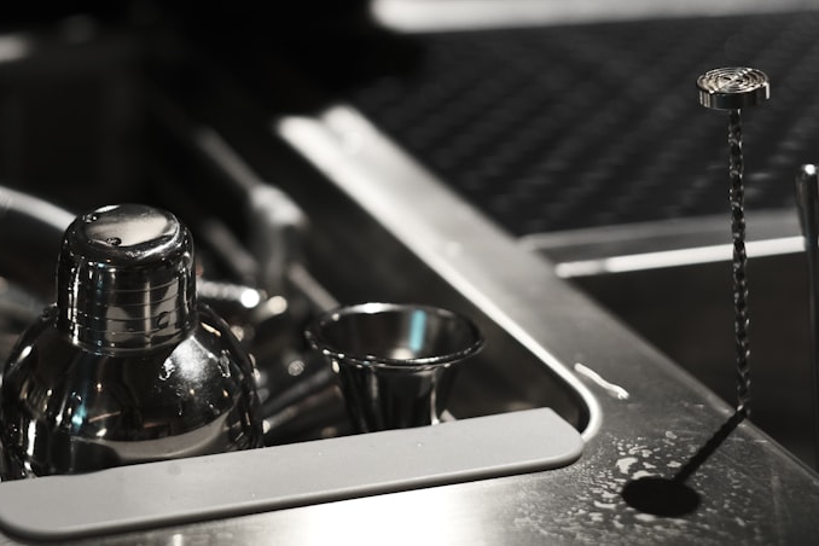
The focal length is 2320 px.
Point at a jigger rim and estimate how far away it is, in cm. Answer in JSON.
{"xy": [383, 360], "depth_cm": 75.2}
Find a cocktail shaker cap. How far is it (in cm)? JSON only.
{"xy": [127, 279], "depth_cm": 71.0}
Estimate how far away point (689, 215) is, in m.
0.98
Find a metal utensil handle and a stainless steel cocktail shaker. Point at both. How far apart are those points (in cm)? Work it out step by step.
Metal utensil handle: pixel (817, 331), depth ≈ 75.7 cm
Stainless steel cocktail shaker: pixel (125, 356), depth ≈ 71.6 cm
Gap in the image plane ≈ 22.3 cm
Depth gap = 75.7 - 71.6 = 4.1 cm
Total distance = √(gap in the image plane² + depth gap²) = √(22.3² + 4.1²) = 22.7 cm
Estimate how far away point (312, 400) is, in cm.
79.3
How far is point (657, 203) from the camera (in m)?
0.99
